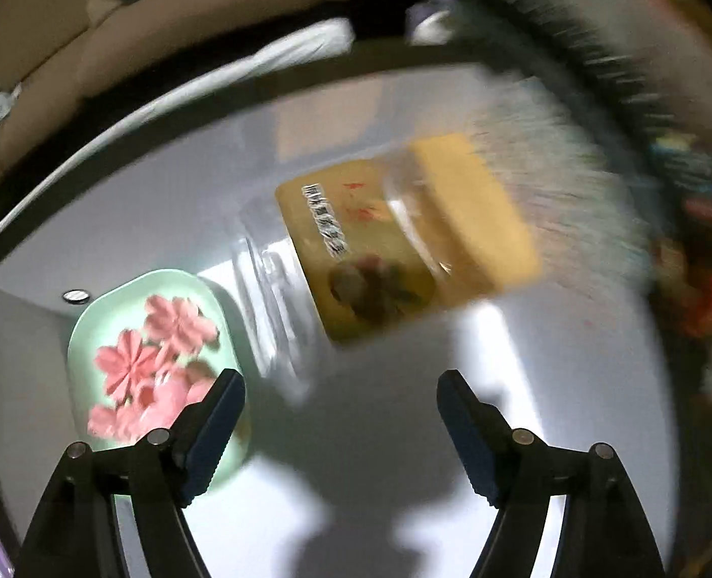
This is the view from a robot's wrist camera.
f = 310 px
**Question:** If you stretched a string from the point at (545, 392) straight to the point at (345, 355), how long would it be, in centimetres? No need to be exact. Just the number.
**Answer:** 12

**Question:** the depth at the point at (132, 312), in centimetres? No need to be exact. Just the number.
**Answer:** 16

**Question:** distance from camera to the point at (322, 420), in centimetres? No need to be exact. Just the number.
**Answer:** 17

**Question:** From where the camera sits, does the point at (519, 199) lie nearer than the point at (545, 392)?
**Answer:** yes

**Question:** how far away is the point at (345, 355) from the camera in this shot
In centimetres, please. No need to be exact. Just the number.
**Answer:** 18

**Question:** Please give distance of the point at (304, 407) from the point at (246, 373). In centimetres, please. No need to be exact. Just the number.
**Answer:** 4

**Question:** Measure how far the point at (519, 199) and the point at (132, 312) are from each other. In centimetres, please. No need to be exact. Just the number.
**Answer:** 23

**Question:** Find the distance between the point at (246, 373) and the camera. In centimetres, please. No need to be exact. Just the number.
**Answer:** 17

